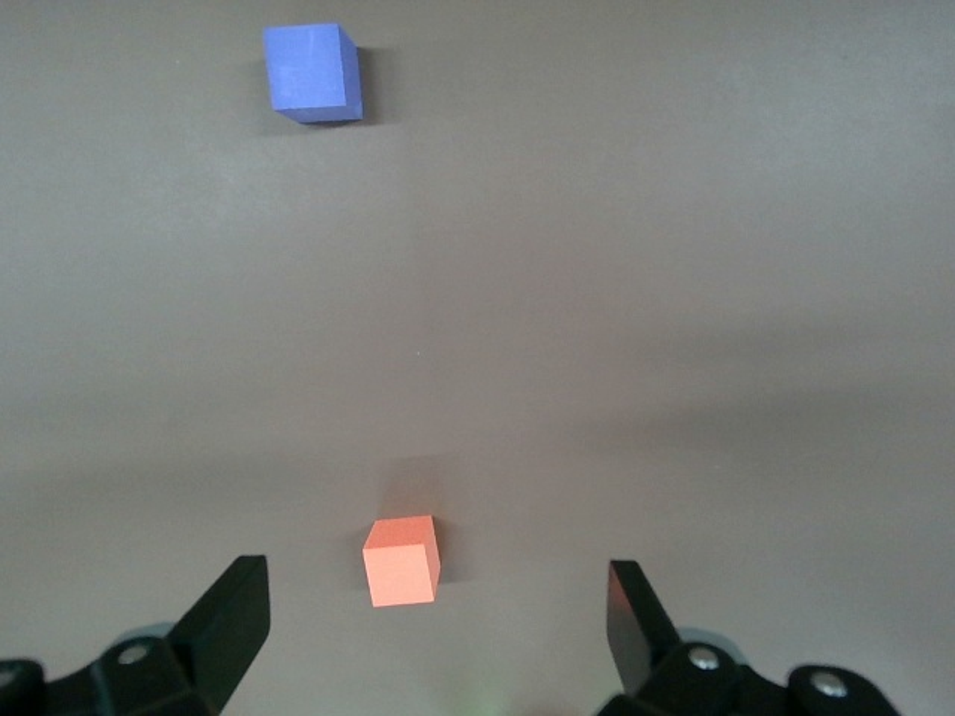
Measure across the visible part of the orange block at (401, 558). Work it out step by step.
Real span ≈ 8.6 cm
Edge pixels: (397, 517), (406, 605)
Span in pixels = √((406 − 397)² + (605 − 517)²) = 88 px
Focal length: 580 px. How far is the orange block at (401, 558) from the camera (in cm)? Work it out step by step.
Distance from the camera = focal length × real span ÷ span in pixels = 580 × 8.6 ÷ 88 = 56.7 cm
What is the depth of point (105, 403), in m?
0.583
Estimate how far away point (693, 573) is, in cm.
61.4
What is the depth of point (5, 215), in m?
0.541
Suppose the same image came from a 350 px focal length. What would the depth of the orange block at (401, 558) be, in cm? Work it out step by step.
Distance from the camera = focal length × real span ÷ span in pixels = 350 × 8.6 ÷ 88 = 34.2 cm
